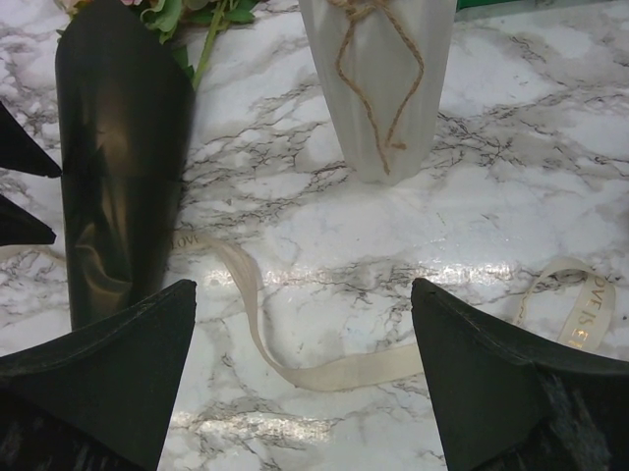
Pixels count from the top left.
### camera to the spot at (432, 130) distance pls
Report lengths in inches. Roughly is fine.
about 12 inches

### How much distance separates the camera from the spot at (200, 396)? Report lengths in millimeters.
about 350 millimeters

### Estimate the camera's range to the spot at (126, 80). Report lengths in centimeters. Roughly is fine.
about 35 centimeters

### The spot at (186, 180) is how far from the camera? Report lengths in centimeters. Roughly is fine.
about 40 centimeters

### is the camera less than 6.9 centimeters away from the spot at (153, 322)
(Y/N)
N

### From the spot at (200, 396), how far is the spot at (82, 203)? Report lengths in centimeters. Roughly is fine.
about 20 centimeters

